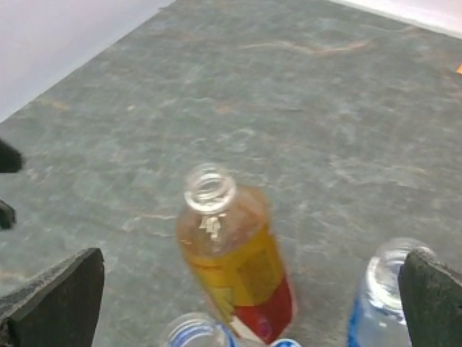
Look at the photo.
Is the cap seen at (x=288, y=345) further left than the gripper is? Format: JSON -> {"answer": false}
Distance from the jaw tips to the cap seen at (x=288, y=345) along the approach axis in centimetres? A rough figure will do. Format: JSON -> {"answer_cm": 10}
